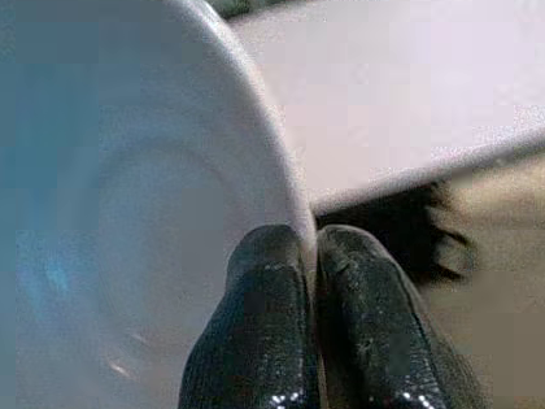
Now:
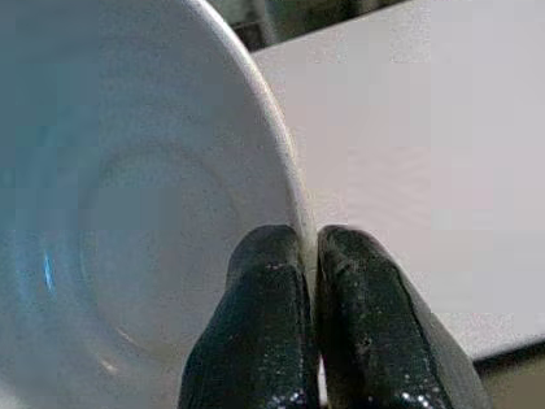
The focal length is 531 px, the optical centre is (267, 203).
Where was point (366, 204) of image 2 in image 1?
[353, 99]
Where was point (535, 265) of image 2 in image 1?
[465, 117]
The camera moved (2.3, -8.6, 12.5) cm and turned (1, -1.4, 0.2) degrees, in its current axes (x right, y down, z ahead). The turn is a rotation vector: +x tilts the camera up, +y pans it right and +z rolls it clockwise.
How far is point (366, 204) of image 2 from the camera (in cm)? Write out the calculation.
Match in image 1: (353, 99)
Lens distortion: small
Corrected for the turn = (353, 99) rotated by (-1, 1.4, -0.2) degrees = (366, 108)
Disparity in y = 108 − 204 = -96 px
Pixels from centre = 108 − 203 = -95 px
Depth = (focal length × move down − pixels from centre × move ahead) / disparity = (531 × (-8.6) − (-95) × 12.5) / (-96) = (-4566.6 − (-1187.5)) / (-96) = -3379.1 / (-96) = 35.2 cm
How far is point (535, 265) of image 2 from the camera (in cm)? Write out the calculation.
Match in image 1: (465, 117)
Lens distortion: small
Corrected for the turn = (465, 117) rotated by (-1, 1.4, -0.2) degrees = (479, 125)
Disparity in y = 125 − 265 = -140 px
Pixels from centre = 125 − 203 = -78 px
Depth = (focal length × move down − pixels from centre × move ahead) / disparity = (531 × (-8.6) − (-78) × 12.5) / (-140) = (-4566.6 − (-975)) / (-140) = -3591.6 / (-140) = 25.7 cm
